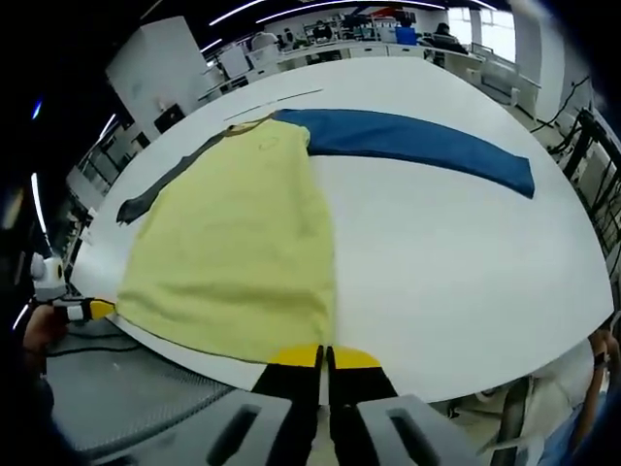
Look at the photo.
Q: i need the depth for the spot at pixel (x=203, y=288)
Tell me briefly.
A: The spot at pixel (x=203, y=288) sits about 16.5 centimetres away.
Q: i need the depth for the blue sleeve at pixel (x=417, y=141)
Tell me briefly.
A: The blue sleeve at pixel (x=417, y=141) sits about 21.0 centimetres away.
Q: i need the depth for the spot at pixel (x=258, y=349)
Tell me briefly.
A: The spot at pixel (x=258, y=349) sits about 13.0 centimetres away.
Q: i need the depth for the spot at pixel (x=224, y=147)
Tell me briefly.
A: The spot at pixel (x=224, y=147) sits about 32.6 centimetres away.
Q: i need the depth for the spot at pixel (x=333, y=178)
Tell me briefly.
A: The spot at pixel (x=333, y=178) sits about 20.7 centimetres away.
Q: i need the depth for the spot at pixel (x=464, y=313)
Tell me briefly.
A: The spot at pixel (x=464, y=313) sits about 11.3 centimetres away.
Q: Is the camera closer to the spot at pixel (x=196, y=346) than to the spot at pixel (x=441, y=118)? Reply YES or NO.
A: YES.
